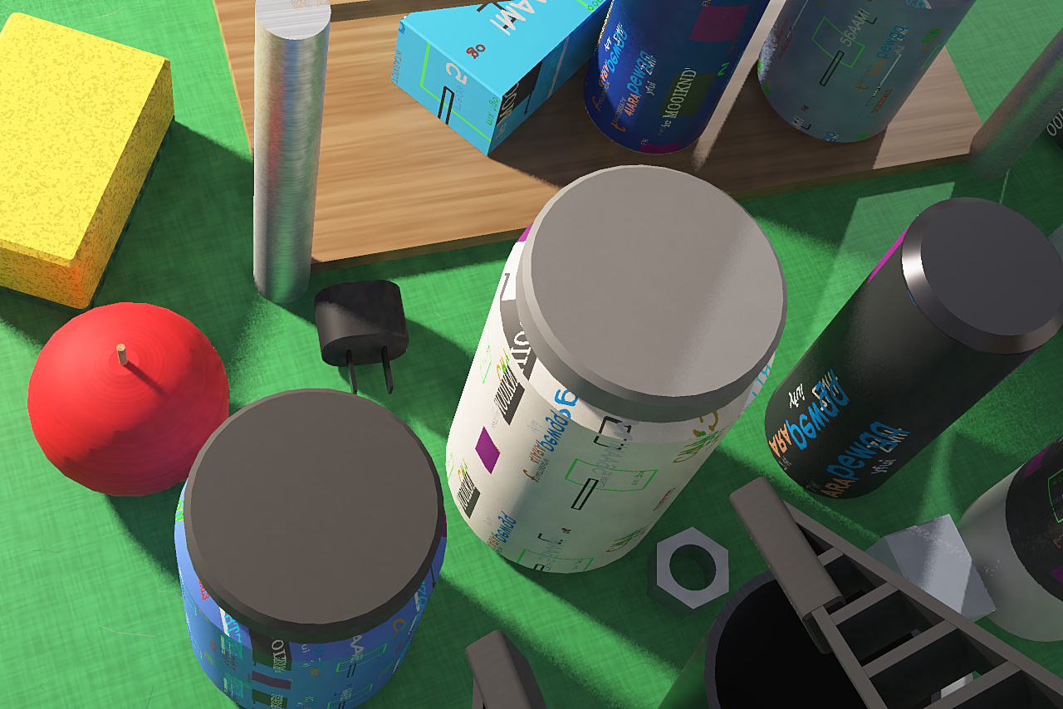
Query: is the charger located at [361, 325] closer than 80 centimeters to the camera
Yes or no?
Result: yes
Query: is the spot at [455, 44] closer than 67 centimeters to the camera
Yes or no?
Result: yes
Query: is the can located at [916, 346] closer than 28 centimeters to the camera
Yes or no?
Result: no
